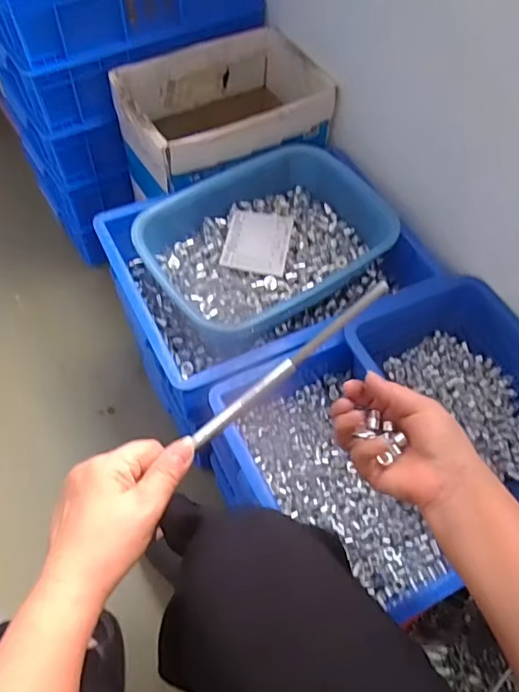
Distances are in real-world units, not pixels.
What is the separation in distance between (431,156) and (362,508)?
507 millimetres

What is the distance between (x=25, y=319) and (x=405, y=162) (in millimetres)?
727

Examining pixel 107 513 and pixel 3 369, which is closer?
pixel 107 513

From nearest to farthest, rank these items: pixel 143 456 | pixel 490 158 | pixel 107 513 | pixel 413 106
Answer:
pixel 107 513 < pixel 143 456 < pixel 490 158 < pixel 413 106

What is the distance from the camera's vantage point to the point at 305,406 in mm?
703

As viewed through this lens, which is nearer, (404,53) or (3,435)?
(404,53)

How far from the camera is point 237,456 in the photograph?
58.4cm

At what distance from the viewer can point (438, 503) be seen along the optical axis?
409mm

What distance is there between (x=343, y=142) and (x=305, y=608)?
2.538ft

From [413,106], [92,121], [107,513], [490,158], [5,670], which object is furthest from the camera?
[92,121]

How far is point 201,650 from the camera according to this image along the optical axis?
1.227ft

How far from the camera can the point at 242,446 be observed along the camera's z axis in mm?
587

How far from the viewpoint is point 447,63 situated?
67.4 centimetres

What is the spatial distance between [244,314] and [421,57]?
0.420m

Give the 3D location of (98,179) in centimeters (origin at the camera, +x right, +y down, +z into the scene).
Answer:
(-28.8, -29.7, 94.3)

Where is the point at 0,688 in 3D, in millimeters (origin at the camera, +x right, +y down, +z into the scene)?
(-138, 182, 282)

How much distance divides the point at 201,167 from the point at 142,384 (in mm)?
409

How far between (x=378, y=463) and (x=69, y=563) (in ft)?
0.826

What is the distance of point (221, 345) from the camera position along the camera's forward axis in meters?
0.728

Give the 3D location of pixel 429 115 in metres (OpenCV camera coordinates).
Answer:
(0.239, -0.325, 0.744)

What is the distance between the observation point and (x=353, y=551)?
594 millimetres

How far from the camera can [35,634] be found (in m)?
0.295

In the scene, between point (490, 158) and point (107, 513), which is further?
point (490, 158)
